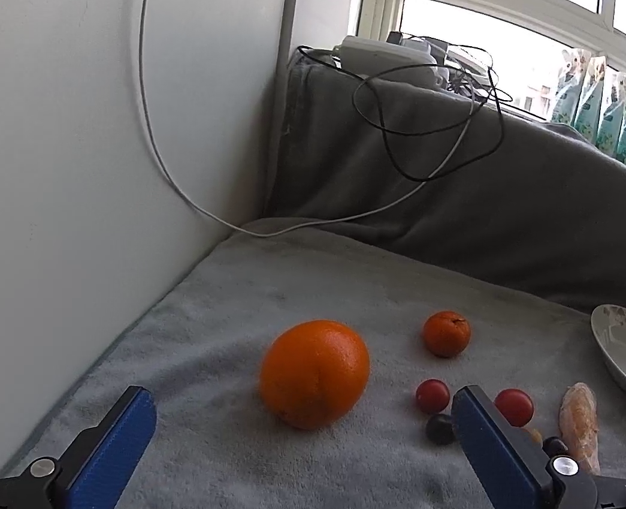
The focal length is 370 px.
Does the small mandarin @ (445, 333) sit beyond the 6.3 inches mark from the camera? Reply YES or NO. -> YES.
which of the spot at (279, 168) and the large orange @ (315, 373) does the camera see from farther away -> The spot at (279, 168).
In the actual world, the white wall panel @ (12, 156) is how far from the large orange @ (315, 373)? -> About 8.0 inches.
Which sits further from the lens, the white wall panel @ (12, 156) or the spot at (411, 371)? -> The spot at (411, 371).
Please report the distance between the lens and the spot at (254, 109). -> About 15.5 inches.
